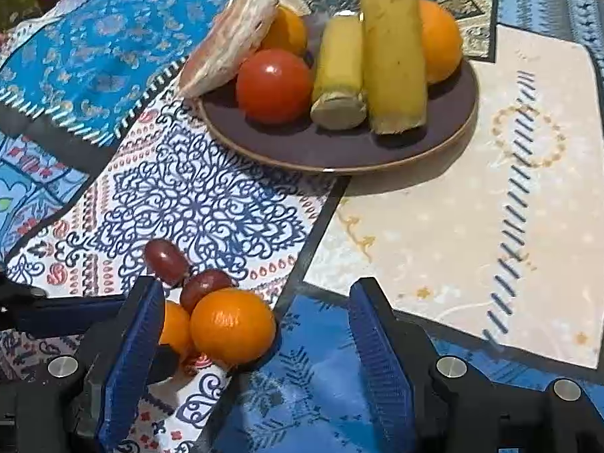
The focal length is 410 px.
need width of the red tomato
4.8cm

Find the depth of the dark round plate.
25.3cm

